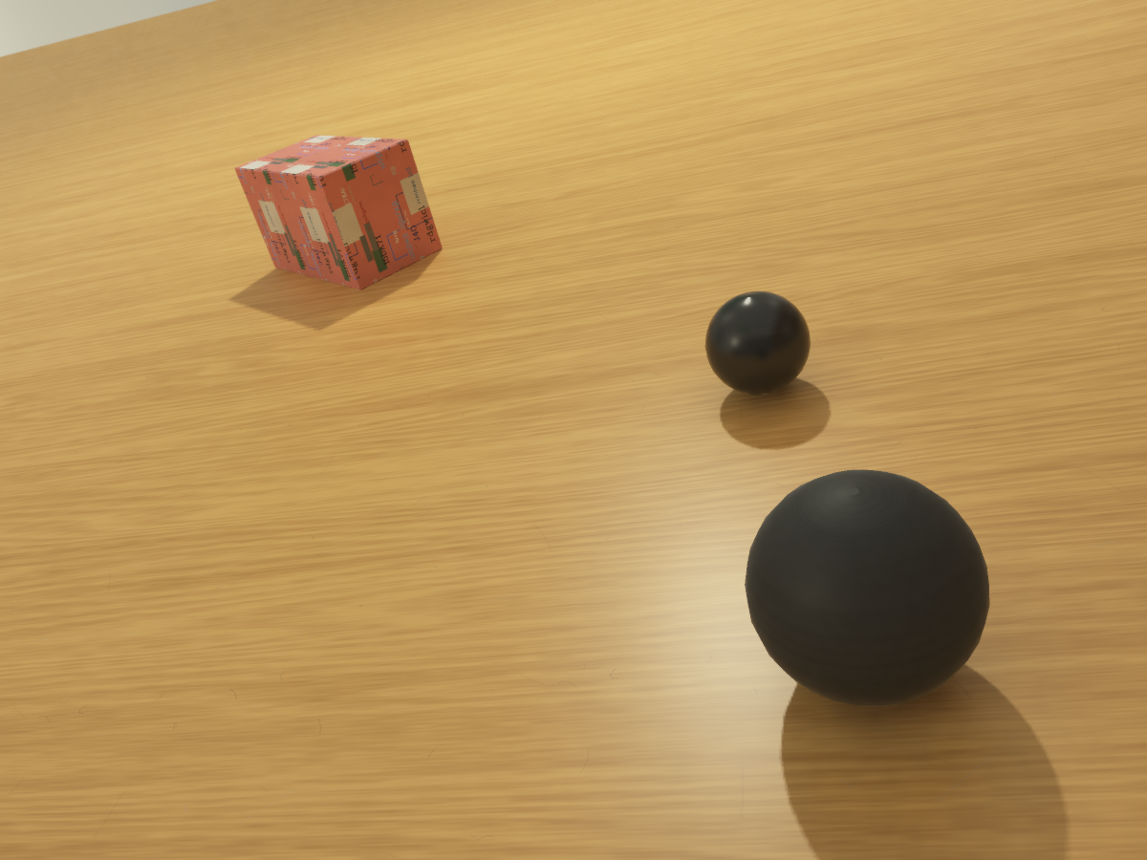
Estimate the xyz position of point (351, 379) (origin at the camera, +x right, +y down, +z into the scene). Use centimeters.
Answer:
(-11.1, -2.5, 49.1)

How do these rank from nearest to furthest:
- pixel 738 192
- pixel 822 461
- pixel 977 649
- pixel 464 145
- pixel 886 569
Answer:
1. pixel 886 569
2. pixel 977 649
3. pixel 822 461
4. pixel 738 192
5. pixel 464 145

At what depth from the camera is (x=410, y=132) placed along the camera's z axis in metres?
0.976

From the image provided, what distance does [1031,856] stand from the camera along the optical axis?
0.202 metres

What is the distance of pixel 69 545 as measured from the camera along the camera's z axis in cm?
41.3

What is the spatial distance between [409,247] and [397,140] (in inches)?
2.52

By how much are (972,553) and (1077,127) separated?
0.432 meters

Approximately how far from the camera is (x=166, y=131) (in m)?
1.375

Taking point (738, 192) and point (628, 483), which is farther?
point (738, 192)

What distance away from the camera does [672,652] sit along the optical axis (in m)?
0.277

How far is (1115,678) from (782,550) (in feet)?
0.286

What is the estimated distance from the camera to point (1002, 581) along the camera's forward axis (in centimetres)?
27.0

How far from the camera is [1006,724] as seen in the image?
9.09 inches

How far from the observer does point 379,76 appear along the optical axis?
52.85 inches

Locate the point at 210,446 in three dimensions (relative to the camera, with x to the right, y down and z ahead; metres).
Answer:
(-0.170, 0.008, 0.463)

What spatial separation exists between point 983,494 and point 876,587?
4.33 inches

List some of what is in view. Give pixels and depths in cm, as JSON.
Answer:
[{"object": "ball", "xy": [867, 588], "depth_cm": 21.3}]

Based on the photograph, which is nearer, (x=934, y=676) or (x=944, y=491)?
(x=934, y=676)
